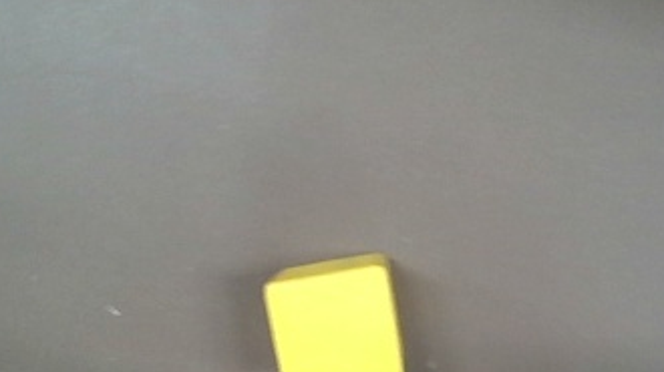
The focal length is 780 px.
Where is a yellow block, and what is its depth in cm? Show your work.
Position in the image: (330, 310)
Edge pixels: (273, 336), (396, 316)
Apparent size = sqrt((396 - 273)^2 + (336 - 316)^2) = 125 px
True size: about 5.0 cm
Depth = focal length * true size / apparent size = 780 * 5.0 / 125 = 31.2 cm
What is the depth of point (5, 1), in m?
0.34
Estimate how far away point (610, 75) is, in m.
0.34
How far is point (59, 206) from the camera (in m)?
0.36
